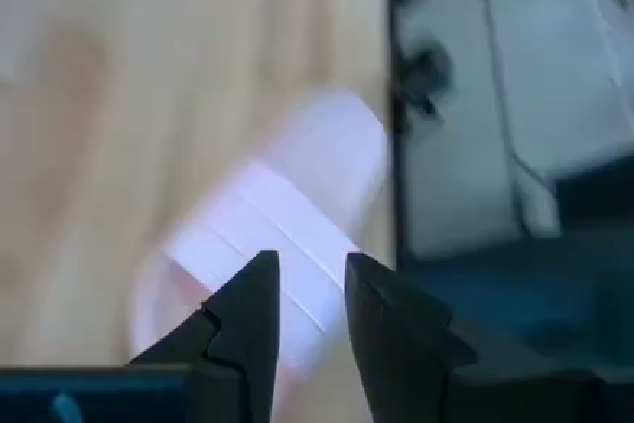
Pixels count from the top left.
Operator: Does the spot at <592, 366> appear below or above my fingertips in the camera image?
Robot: In the camera image, the spot at <592, 366> is below the fingertips.
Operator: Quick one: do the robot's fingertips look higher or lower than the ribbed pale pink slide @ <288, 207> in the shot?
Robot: In the shot, the robot's fingertips appear lower than the ribbed pale pink slide @ <288, 207>.
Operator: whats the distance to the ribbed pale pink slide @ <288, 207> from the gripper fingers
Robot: Close to 150 millimeters.
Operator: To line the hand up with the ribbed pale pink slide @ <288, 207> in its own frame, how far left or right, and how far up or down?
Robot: It's 1 millimeter left and 42 millimeters down in the gripper's frame.
